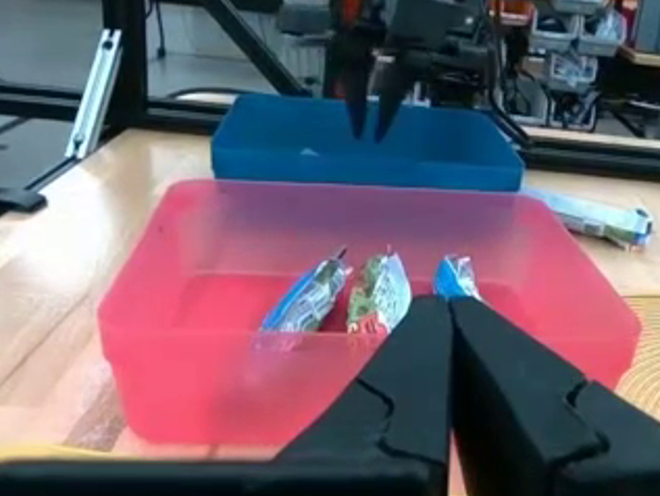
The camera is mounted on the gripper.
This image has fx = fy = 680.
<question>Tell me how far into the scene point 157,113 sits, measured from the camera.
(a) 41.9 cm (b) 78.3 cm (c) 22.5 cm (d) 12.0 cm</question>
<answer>(b) 78.3 cm</answer>
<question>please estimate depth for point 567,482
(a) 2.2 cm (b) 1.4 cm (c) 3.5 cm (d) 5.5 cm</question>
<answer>(d) 5.5 cm</answer>
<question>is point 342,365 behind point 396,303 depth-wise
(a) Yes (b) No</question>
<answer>(b) No</answer>
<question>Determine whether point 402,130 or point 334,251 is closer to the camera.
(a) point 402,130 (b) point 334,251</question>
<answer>(b) point 334,251</answer>
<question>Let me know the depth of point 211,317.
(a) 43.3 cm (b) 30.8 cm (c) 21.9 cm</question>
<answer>(a) 43.3 cm</answer>
